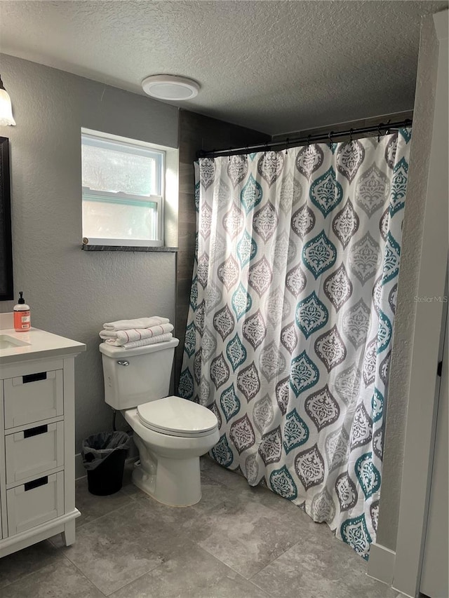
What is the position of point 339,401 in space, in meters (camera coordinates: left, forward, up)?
(-0.57, 2.29, -0.51)

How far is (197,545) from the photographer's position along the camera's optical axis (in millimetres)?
2111

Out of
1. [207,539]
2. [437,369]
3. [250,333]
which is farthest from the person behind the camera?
[250,333]

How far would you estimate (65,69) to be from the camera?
2.35m

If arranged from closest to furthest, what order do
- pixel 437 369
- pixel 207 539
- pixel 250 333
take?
pixel 437 369 → pixel 207 539 → pixel 250 333

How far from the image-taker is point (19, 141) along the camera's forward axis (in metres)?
2.26

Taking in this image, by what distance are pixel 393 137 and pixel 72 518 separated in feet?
7.29

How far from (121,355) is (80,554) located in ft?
3.18

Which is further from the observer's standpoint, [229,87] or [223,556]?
[229,87]

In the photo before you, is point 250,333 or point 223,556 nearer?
point 223,556

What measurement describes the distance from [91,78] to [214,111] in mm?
818

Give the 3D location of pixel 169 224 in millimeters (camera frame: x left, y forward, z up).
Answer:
(361, 3012, 488)

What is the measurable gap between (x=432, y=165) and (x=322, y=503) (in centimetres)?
166

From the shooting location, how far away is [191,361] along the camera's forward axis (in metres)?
3.08

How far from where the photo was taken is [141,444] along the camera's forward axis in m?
2.63

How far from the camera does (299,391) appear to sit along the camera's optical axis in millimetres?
2424

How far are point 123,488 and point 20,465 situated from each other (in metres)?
0.84

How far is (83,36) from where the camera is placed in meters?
1.94

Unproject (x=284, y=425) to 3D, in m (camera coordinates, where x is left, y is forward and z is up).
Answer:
(-0.33, 2.50, -0.69)

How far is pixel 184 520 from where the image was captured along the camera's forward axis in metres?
2.31

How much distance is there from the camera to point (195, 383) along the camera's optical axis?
3.07 metres

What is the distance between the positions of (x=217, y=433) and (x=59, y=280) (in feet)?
3.89
